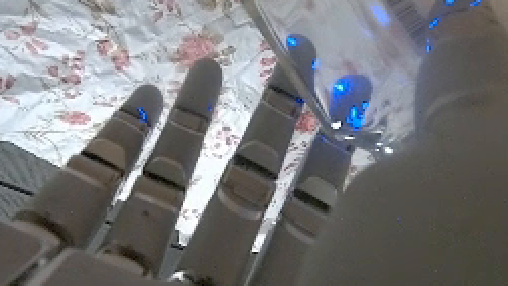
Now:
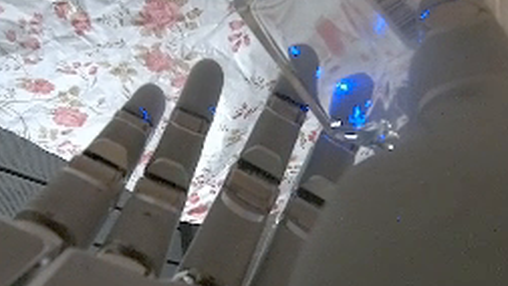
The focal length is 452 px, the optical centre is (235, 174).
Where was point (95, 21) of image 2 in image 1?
[134, 58]
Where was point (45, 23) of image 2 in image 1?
[86, 59]
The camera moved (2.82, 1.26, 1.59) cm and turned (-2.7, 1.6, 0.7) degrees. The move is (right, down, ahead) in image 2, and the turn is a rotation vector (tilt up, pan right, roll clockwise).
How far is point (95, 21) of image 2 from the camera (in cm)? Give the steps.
Match in image 1: (134, 58)
Lens distortion: small, but non-square pixels can throw off triangulation
Depth by eye ≈ 64.8 cm
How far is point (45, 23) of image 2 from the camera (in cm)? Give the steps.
Match in image 1: (86, 59)
Lens distortion: small, but non-square pixels can throw off triangulation
Depth by eye ≈ 64.3 cm
